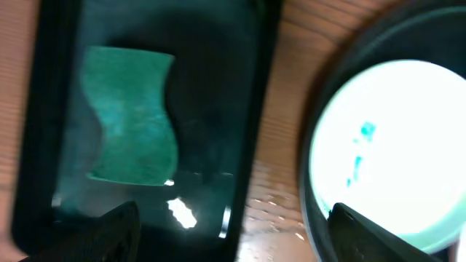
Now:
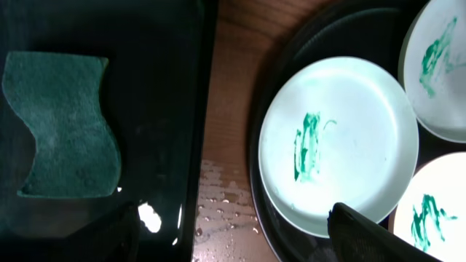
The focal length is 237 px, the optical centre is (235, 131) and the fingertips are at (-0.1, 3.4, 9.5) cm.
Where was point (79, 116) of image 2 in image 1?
[144, 108]
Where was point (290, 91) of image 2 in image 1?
[348, 94]
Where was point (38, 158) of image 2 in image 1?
[106, 144]
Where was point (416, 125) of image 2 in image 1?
out of view
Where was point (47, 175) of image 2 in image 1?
[112, 161]
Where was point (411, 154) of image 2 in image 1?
out of view
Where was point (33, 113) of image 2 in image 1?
[106, 103]
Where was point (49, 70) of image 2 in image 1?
[121, 65]
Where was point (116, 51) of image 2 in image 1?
[180, 48]
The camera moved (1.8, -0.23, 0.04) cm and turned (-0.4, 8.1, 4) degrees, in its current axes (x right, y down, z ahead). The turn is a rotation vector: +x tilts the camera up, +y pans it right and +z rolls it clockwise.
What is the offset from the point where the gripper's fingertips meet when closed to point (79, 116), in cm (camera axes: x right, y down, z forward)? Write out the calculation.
In image 1: (144, 108)
Lens distortion: small
Without the rotation = (144, 108) rotated by (0.4, -8.1, -4) degrees = (101, 113)
Shift in x = 101 - 79 = 22 px
Pixels from centre = 101 - 235 = -134 px
Depth = (focal length × move right - pixels from centre × move ahead) / shift = (237 × 1.8 - (-134) × 0.04) / 22 = (426.6 - (-5.36)) / 22 = 431.96 / 22 = 19.6 cm
Right of the camera = (x - centre x) × depth / focal length = (79 - 235) × 19.6 / 237 = -12.9 cm
Down from the camera = (y - centre y) × depth / focal length = (116 - 131) × 19.6 / 237 = -1.2 cm
From the fingertips = (right, down, depth) - fingertips = (-12.9, -1.2, 19.6) - (-0.1, 3.4, 9.5) = (-12.8, -4.6, 10.1) cm
Between the fingers? no
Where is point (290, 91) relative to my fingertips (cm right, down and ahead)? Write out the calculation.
In image 1: (348, 94)
Lens distortion: small
Without the rotation = (348, 94) rotated by (0.4, -8.1, -4) degrees = (307, 88)
Shift in x = 307 - 290 = 17 px
Pixels from centre = 307 - 235 = 72 px
Depth = (focal length × move right - pixels from centre × move ahead) / shift = (237 × 1.8 - 72 × 0.04) / 17 = (426.6 - 2.88) / 17 = 423.72 / 17 = 24.9 cm
Right of the camera = (x - centre x) × depth / focal length = (290 - 235) × 24.9 / 237 = 5.8 cm
Down from the camera = (y - centre y) × depth / focal length = (91 - 131) × 24.9 / 237 = -4.2 cm
From the fingertips = (right, down, depth) - fingertips = (5.8, -4.2, 24.9) - (-0.1, 3.4, 9.5) = (5.9, -7.6, 15.4) cm
Between the fingers? no
